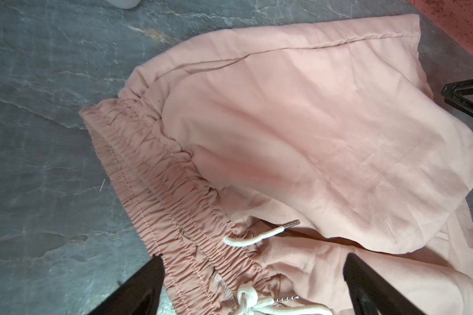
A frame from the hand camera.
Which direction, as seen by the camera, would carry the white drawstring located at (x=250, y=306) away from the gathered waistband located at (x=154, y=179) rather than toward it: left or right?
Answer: Right
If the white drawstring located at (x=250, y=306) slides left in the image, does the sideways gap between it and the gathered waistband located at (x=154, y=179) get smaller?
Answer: Yes
